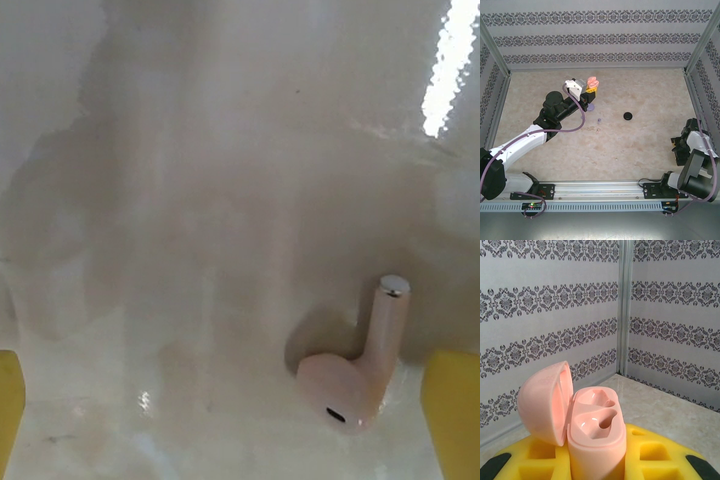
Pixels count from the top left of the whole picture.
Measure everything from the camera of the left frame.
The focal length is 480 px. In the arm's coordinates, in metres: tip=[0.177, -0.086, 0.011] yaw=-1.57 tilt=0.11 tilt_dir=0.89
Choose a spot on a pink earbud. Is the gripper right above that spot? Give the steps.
Pink earbud: pixel (356, 368)
Spot straight below the gripper: (225, 355)
Offset right in the picture ≈ 0.027 m
Offset up in the picture ≈ -0.001 m
Picture right, in the arm's axes = (cos(yaw), sin(yaw)) = (cos(-1.57), sin(-1.57)) = (0.001, -1.000)
Picture up, in the arm's axes = (-sin(yaw), cos(yaw)) = (1.000, 0.001)
Move = offset right * picture right + offset up * picture up = 0.027 * (0.001, -1.000) + (-0.001) * (1.000, 0.001) = (-0.001, -0.027) m
Target = tip + move = (0.177, -0.086) + (-0.001, -0.027) = (0.176, -0.113) m
Length of the move = sqrt((-0.001)^2 + (-0.027)^2) = 0.027 m
Lined up (within 0.02 m)? 0.027 >= 0.02, so no
